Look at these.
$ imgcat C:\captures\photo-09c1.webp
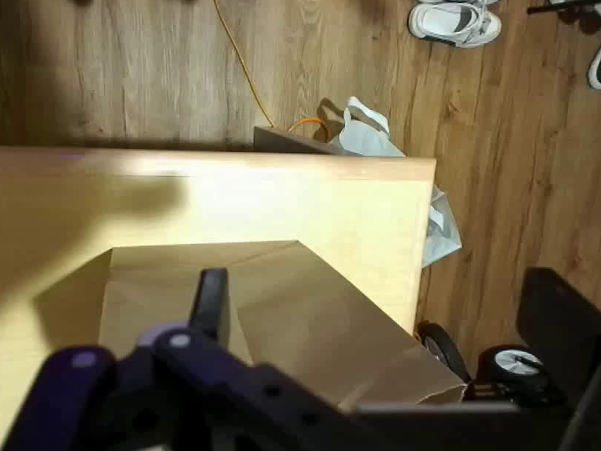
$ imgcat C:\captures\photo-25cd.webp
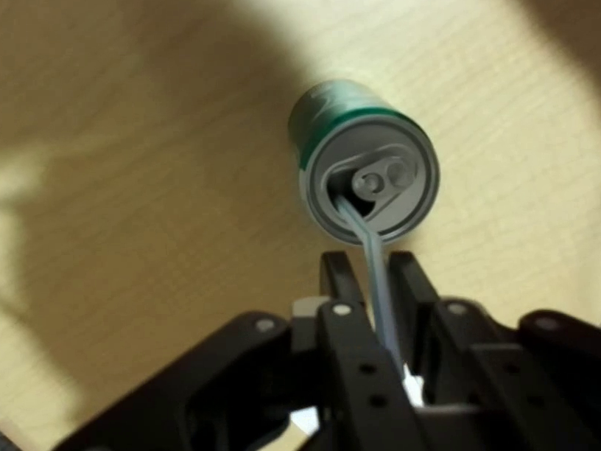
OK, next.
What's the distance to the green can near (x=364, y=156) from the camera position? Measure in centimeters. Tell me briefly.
The camera is 21.2 centimetres from the green can near (x=364, y=156).

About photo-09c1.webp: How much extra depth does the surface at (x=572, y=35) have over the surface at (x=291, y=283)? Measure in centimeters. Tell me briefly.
Around 110.6 centimetres deeper.

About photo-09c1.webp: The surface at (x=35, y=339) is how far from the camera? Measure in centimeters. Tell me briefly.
That's 59.5 centimetres.

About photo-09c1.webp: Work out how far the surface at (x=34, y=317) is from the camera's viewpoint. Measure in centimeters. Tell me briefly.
58.9 centimetres, roughly.

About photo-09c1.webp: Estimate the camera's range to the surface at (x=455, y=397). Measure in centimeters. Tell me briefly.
Its depth is about 30.2 centimetres.

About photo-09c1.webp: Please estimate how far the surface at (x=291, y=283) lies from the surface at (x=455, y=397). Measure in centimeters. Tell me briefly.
My estimate is 23.0 centimetres.

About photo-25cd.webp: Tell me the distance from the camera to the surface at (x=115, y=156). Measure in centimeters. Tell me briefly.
About 30.8 centimetres from the camera.

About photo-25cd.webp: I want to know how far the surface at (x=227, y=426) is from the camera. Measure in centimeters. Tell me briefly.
11.4 centimetres, roughly.

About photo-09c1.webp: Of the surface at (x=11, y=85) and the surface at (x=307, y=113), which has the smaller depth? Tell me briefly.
It looks like the surface at (x=11, y=85) is nearer.

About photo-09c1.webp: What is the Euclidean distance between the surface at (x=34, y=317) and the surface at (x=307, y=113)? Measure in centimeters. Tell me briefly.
I get 97.5 centimetres.

